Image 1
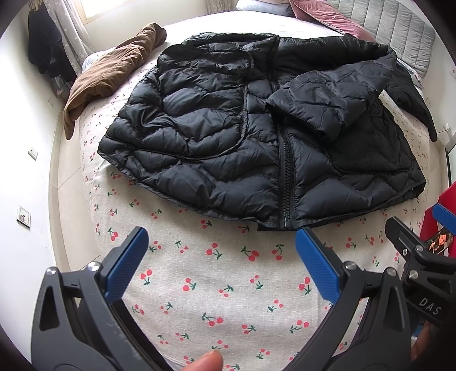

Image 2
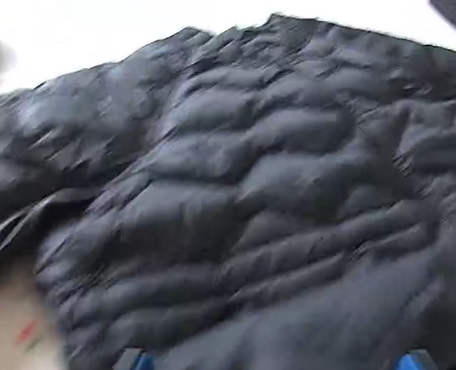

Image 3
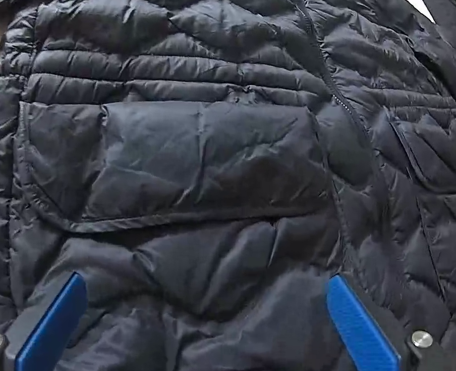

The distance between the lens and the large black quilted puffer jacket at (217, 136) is 0.18 m.
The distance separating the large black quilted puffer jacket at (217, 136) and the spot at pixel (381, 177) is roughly 0.14 m.
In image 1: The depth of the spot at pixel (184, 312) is 0.13 m.
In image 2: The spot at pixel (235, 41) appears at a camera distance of 0.50 m.
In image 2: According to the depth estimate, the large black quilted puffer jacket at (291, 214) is 0.28 m from the camera.
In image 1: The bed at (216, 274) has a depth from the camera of 0.16 m.
